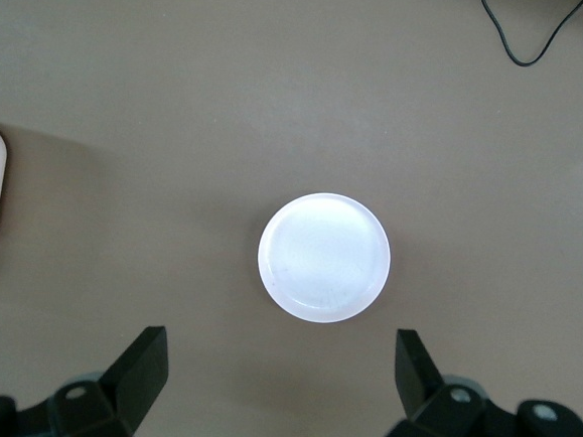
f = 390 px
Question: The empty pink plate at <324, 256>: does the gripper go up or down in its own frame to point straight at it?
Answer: It's down in the gripper's frame.

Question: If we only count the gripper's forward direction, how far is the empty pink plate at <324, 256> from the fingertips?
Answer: Approx. 38.4 cm.

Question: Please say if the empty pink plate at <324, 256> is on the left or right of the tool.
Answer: I'm going with right.

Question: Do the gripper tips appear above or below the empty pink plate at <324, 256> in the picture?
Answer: The gripper tips appear below the empty pink plate at <324, 256> in the picture.

